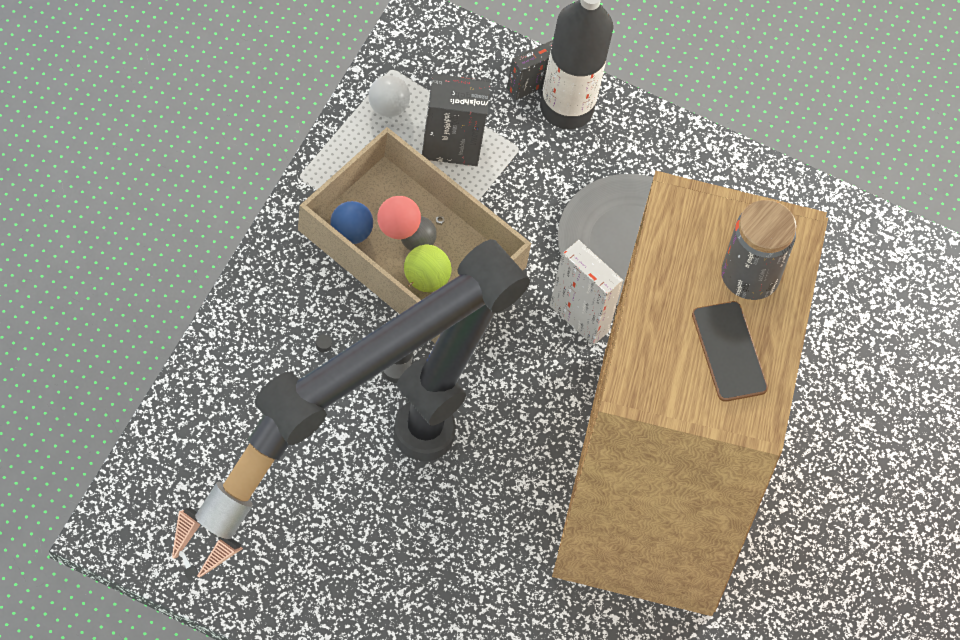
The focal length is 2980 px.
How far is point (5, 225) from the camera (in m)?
5.634
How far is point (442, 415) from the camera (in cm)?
436.0
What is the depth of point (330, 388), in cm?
416.2
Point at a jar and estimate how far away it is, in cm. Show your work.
Pixel: (759, 250)
Edges: (730, 240), (787, 259)
Apparent size = √((787 - 730)² + (259 - 240)²) = 60 px
Actual size ≈ 7.9 cm
Depth = focal length · actual size / apparent size = 2980 · 7.9 / 60 = 392.4 cm
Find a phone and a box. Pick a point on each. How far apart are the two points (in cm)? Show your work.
Phone: pixel (729, 351), depth ≈ 398.0 cm
Box: pixel (455, 119), depth ≈ 461.4 cm
Offset in the image plane ≈ 51.2 cm
Depth offset = 461.4 - 398.0 = 63.4 cm
Straight-line distance = √(offset in the image plane² + depth offset²) = √(51.2² + 63.4²) = 81.5 cm
